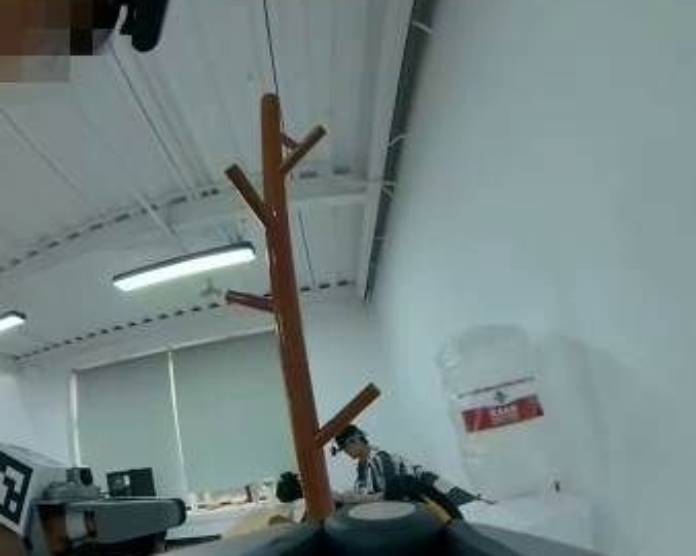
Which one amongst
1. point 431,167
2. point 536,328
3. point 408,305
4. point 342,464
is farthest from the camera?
point 342,464

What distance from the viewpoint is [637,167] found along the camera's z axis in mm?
467

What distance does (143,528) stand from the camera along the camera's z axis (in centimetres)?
17.2

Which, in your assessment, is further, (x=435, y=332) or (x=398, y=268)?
(x=398, y=268)

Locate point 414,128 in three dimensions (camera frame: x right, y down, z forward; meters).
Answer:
(0.367, -0.882, 1.794)

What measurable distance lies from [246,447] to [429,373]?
2616 millimetres

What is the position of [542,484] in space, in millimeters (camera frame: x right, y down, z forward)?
(475, 480, 547)

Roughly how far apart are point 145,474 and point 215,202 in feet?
9.936

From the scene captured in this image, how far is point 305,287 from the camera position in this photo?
4.062 meters

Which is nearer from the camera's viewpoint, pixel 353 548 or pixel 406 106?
pixel 353 548

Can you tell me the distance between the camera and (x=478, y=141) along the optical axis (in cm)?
110.3

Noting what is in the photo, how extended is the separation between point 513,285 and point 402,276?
1.497 m

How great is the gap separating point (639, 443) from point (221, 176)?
2564mm

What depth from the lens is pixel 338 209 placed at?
2.811 m

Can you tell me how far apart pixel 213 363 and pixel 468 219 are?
3.510 m

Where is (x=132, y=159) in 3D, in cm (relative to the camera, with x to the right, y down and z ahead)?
(-137.3, -82.3, 187.0)

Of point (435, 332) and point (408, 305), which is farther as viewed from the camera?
point (408, 305)

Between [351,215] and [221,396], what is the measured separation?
2596 mm

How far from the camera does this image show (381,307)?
3.382 metres

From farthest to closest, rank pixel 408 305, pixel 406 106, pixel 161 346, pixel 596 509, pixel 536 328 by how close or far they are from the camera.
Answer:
1. pixel 161 346
2. pixel 408 305
3. pixel 406 106
4. pixel 536 328
5. pixel 596 509

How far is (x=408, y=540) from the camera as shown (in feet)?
0.242

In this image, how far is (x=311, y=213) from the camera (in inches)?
110.38

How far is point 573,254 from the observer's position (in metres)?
0.661
